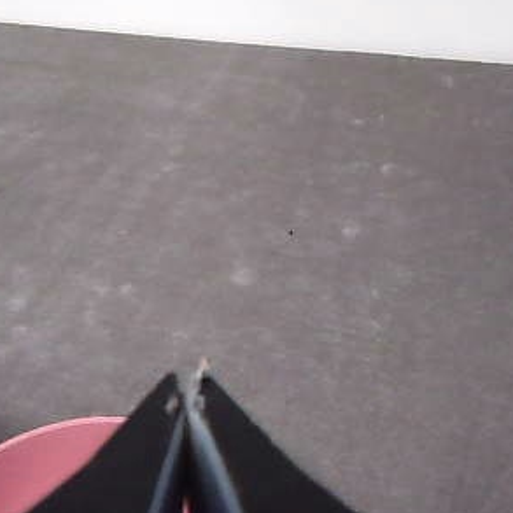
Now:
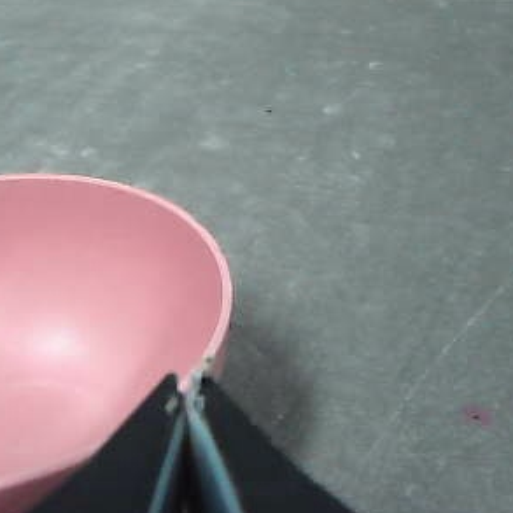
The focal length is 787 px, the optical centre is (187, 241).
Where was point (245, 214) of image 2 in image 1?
[278, 371]
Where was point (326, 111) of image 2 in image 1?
[345, 233]
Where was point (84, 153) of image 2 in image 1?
[124, 290]
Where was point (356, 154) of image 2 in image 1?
[375, 293]
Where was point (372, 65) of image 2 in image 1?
[385, 170]
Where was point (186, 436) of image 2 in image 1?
on the gripper
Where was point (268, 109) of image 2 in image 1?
[291, 230]
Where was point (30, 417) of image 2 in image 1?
out of view
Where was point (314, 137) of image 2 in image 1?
[335, 269]
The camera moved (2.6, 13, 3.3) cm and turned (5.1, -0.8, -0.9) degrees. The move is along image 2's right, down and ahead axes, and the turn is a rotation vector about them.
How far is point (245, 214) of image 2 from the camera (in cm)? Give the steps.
In image 1: (278, 371)
Lens distortion: small
Without the rotation = (278, 371) rotated by (-5.1, 0.8, 0.9) degrees = (288, 446)
Parallax in y = 446 − 214 = 232 px
Pixels from centre = 446 − 241 = 205 px
Depth = (focal length × move down − pixels from centre × move ahead) / parallax = (787 × 13 − 205 × 3.3) / 232 = (10231 − 676.5) / 232 = 9554.5 / 232 = 41.2 cm
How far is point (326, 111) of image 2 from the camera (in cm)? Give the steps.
In image 1: (345, 233)
Lens distortion: small
Without the rotation = (345, 233) rotated by (-5.1, 0.8, 0.9) degrees = (357, 306)
Parallax in y = 306 − 111 = 195 px
Pixels from centre = 306 − 241 = 65 px
Depth = (focal length × move down − pixels from centre × move ahead) / parallax = (787 × 13 − 65 × 3.3) / 195 = (10231 − 214.5) / 195 = 10016.5 / 195 = 51.4 cm
